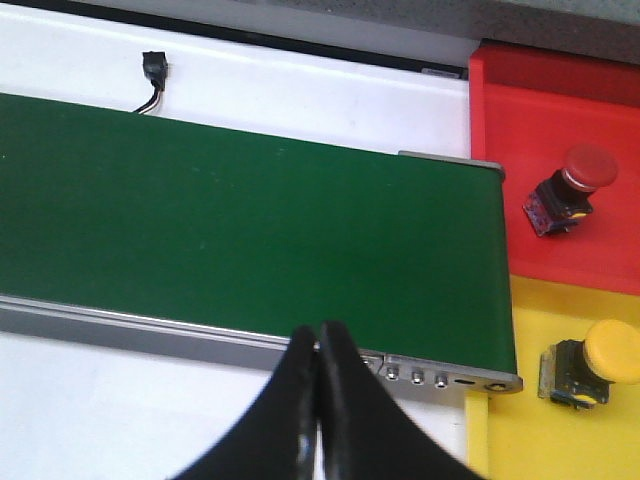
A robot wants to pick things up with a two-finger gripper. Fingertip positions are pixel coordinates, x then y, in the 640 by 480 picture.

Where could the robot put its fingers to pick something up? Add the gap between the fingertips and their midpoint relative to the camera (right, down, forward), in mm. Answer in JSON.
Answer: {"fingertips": [[537, 165], [606, 211]], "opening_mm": 60, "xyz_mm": [196, -31, 383]}

